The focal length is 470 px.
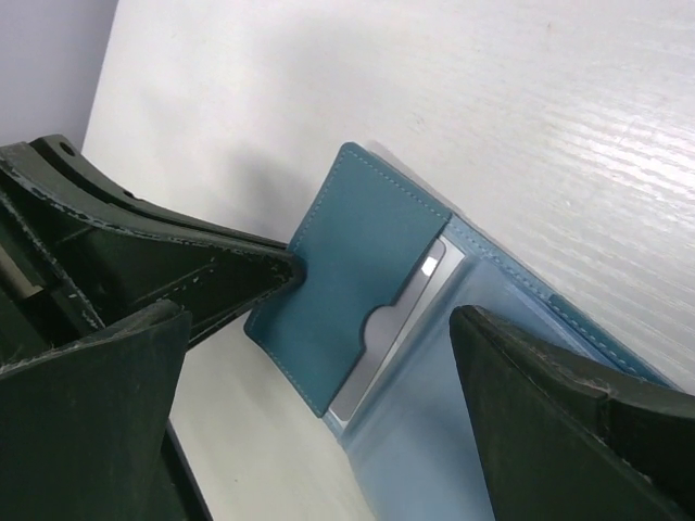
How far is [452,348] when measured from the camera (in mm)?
163

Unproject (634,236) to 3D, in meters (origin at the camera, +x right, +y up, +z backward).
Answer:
(0.077, 0.007, -0.128)

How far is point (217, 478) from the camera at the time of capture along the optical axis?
0.27 metres

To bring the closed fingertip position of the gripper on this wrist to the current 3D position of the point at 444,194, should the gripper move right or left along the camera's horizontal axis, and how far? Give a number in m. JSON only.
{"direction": "right", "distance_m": 0.045}

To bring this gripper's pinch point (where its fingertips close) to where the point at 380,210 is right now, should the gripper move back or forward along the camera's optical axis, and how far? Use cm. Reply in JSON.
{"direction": "forward", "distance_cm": 3.6}

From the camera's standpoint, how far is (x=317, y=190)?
223 mm

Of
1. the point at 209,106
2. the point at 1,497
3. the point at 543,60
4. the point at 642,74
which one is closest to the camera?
the point at 1,497

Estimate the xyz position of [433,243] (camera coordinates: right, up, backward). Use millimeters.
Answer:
(31, 6, -172)

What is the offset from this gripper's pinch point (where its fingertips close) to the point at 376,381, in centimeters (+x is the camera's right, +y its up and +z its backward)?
(2.0, -3.0, -3.6)

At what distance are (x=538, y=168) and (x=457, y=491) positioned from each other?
0.354 feet

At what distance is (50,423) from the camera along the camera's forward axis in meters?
0.07

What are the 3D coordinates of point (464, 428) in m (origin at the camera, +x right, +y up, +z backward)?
(0.038, -0.056, -0.157)

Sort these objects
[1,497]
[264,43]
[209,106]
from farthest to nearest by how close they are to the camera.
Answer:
[209,106] > [264,43] > [1,497]

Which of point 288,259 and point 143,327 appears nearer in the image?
point 143,327

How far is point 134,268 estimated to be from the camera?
7.26 inches

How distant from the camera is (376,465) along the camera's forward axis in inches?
7.18

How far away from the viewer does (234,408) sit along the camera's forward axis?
25.9cm

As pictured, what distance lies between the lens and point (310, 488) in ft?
0.69

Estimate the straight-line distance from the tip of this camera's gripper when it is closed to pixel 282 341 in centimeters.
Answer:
7.4

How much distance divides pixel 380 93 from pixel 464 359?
0.385 feet

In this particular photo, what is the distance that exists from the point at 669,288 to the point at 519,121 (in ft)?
0.22

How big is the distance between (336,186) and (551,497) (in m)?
0.14

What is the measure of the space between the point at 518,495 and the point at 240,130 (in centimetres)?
24.1

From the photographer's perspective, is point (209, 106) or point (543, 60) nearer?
point (543, 60)

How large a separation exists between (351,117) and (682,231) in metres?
0.14

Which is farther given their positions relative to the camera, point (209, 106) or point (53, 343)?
point (209, 106)

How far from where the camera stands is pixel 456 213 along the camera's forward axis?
168 mm
